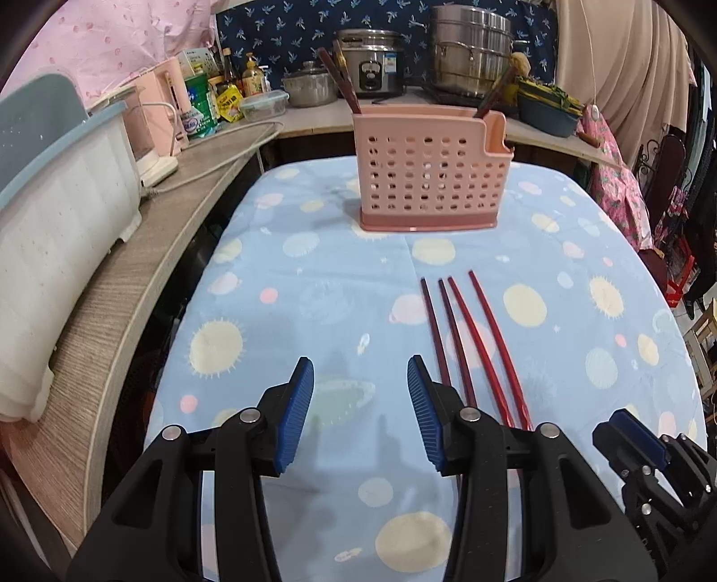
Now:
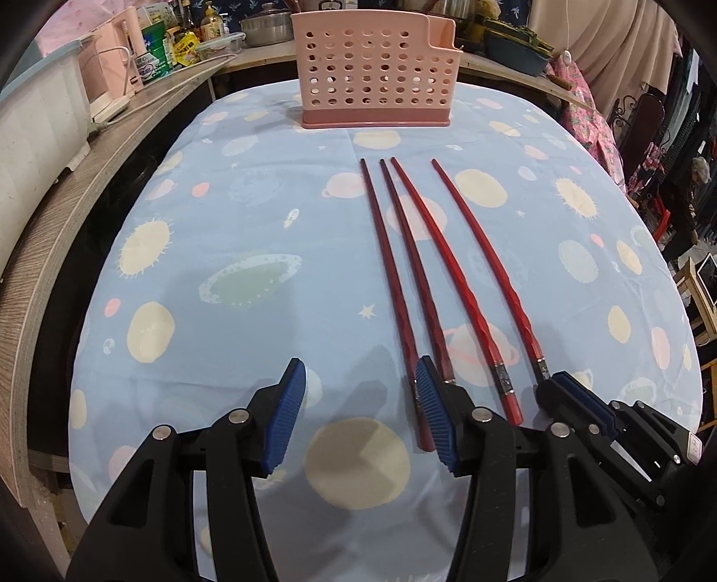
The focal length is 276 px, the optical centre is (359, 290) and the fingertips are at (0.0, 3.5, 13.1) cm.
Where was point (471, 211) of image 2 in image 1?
[515, 333]
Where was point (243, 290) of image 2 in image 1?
[324, 411]
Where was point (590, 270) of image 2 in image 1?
[611, 374]
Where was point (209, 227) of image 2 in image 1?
[283, 342]
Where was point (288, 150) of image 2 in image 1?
[352, 260]
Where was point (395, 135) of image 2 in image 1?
[450, 246]
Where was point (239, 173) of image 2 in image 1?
[306, 282]
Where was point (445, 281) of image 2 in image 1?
[490, 405]
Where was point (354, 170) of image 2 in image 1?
[415, 291]
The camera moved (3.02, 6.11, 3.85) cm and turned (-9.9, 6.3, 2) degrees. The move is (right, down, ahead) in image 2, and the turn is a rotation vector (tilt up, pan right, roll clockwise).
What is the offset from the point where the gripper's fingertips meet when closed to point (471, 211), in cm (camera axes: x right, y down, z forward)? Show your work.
Match in image 1: (515, 333)
Lens distortion: too large to triangulate
Depth by eye ≈ 21.0 cm
Right of the camera ≈ 9.3 cm
Down from the camera ≈ -6.6 cm
From the fingertips = (right, down, depth) - fingertips = (9.3, -6.6, 21.0) - (0.0, 3.5, 13.1) = (9.3, -10.1, 7.9) cm
Between the fingers? no
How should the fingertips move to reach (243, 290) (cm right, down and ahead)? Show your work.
Match in image 1: (324, 411)
Lens distortion: too large to triangulate
Depth by eye ≈ 17.1 cm
Right of the camera ≈ -7.7 cm
Down from the camera ≈ 0.0 cm
From the fingertips = (right, down, depth) - fingertips = (-7.7, 0.0, 17.1) - (0.0, 3.5, 13.1) = (-7.7, -3.5, 4.0) cm
Between the fingers? no
